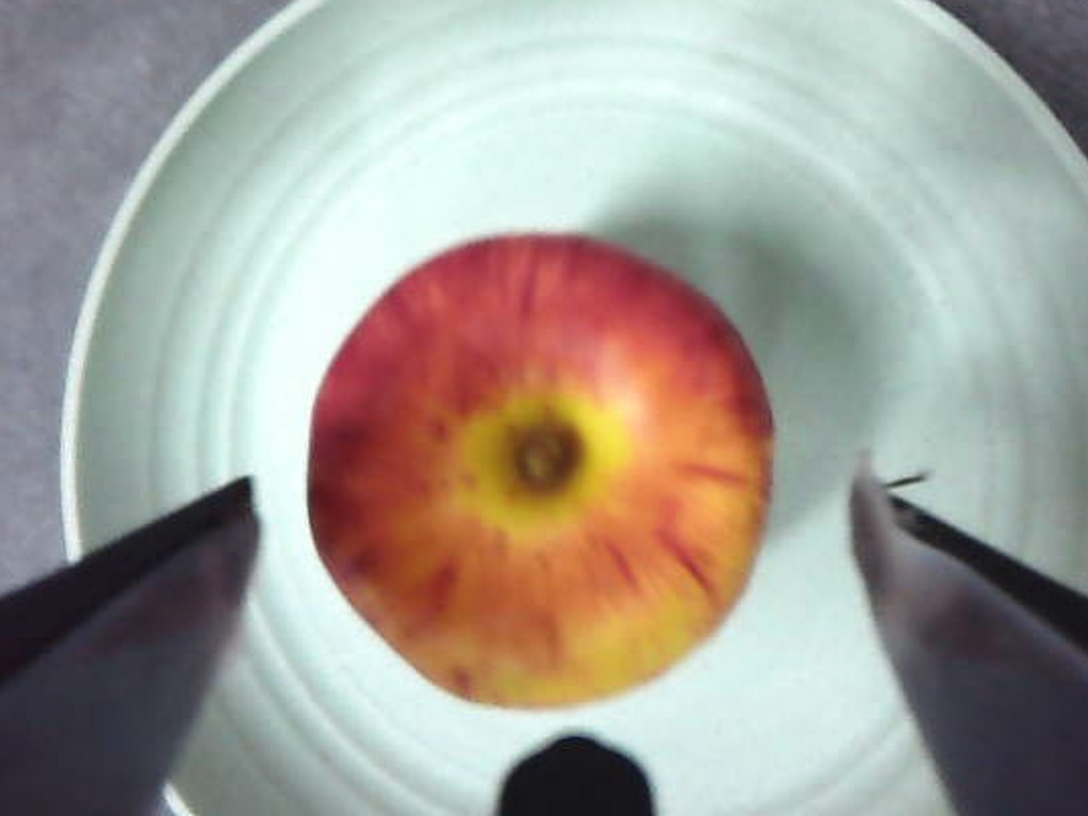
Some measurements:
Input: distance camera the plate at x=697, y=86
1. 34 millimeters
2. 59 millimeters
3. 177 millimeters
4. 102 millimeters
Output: 3
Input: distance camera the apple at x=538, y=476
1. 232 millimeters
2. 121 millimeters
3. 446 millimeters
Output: 2
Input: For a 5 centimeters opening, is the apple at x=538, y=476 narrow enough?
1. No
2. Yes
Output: 1
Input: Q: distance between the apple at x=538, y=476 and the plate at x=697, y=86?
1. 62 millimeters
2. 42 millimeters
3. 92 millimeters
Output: 3
